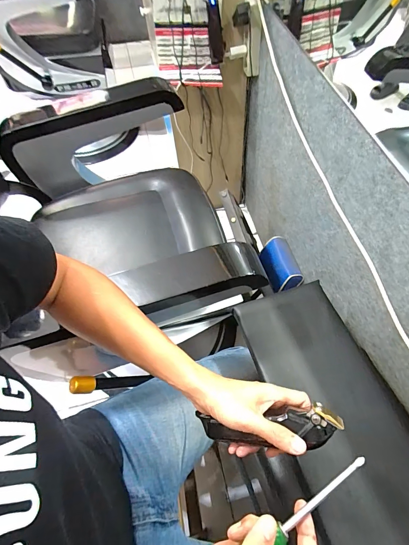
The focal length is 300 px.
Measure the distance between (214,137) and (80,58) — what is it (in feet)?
2.272

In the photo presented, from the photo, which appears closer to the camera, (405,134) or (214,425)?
(214,425)

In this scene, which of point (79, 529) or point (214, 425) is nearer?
point (79, 529)

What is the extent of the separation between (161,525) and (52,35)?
172.3 centimetres

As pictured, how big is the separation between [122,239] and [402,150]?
0.883m

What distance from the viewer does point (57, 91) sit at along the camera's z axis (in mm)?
1447

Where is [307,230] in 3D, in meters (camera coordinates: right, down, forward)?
(0.326, -0.130, 0.928)

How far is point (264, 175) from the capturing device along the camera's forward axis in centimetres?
119.5

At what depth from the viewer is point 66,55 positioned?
1.377 m

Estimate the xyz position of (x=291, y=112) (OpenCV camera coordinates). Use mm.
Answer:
(244, -434, 821)

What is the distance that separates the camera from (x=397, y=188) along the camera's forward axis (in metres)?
0.515

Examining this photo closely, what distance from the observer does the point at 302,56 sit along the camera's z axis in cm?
72.9

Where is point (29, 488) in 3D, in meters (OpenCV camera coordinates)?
(-0.128, 0.160, 0.235)

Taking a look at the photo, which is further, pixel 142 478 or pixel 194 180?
pixel 194 180

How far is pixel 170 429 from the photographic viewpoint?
22.38 inches

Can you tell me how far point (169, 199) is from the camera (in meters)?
0.869

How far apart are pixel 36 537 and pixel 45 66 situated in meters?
1.664

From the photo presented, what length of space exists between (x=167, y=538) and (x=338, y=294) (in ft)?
2.132

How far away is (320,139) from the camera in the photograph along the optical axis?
736 mm

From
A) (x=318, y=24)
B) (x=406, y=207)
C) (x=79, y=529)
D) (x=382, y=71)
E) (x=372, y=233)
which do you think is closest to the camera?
(x=79, y=529)

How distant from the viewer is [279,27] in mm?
825

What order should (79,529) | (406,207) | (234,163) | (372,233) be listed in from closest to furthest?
(79,529) → (406,207) → (372,233) → (234,163)

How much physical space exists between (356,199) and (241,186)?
93.3 cm
